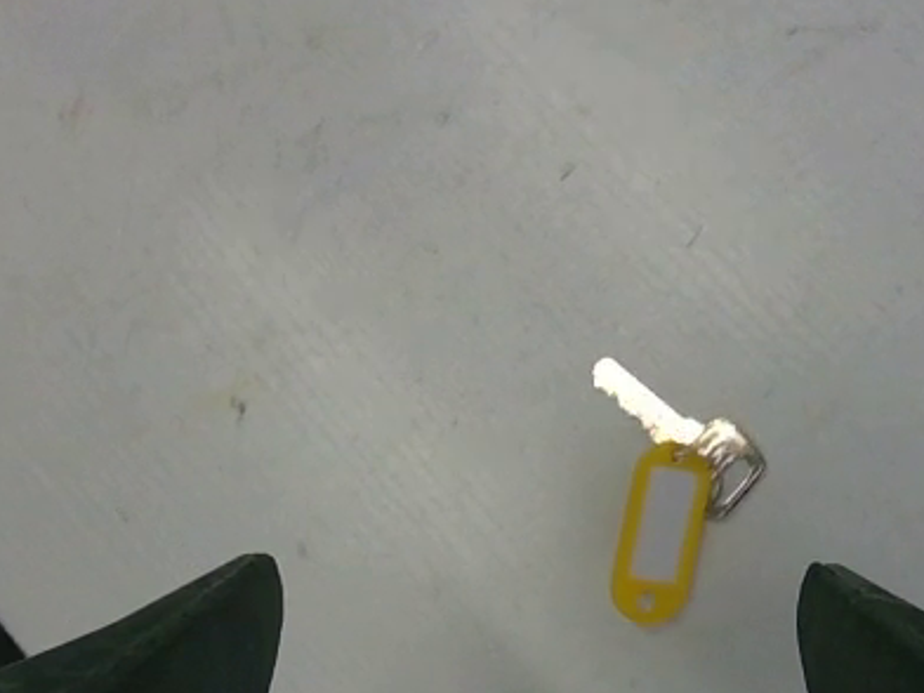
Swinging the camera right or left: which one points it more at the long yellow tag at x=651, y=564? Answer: Right
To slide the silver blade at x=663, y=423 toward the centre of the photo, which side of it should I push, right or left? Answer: Right
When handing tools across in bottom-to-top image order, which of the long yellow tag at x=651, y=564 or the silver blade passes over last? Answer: The silver blade
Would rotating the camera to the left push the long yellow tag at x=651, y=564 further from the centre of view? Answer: Yes
